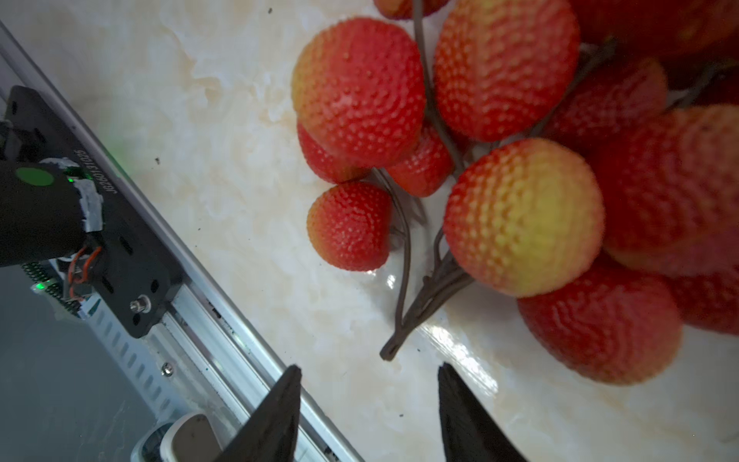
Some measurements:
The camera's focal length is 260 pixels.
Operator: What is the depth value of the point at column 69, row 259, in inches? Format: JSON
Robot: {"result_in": 7.3}
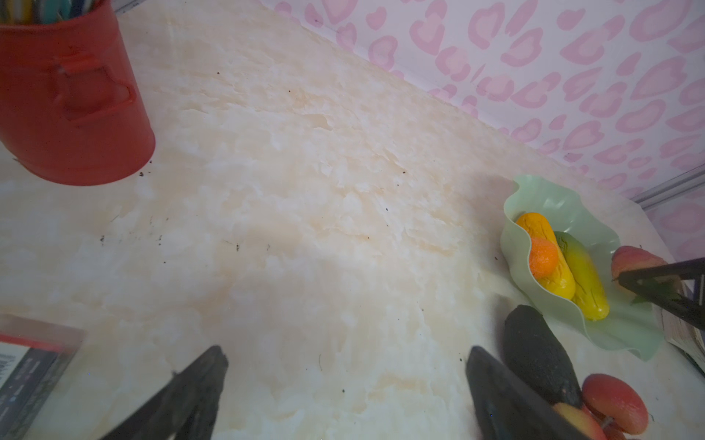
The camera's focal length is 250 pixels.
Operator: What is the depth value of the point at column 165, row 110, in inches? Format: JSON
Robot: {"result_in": 10.3}
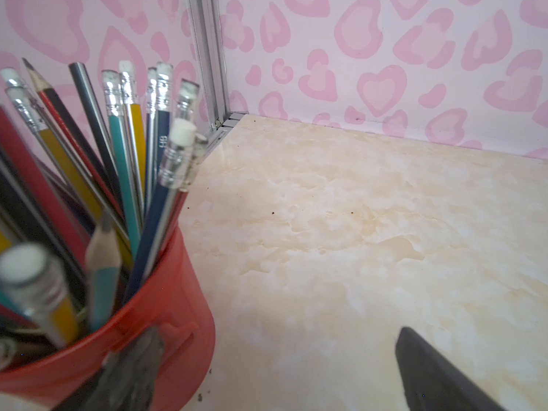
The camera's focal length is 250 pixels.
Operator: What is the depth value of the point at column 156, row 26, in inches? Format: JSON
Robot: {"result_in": 13.1}
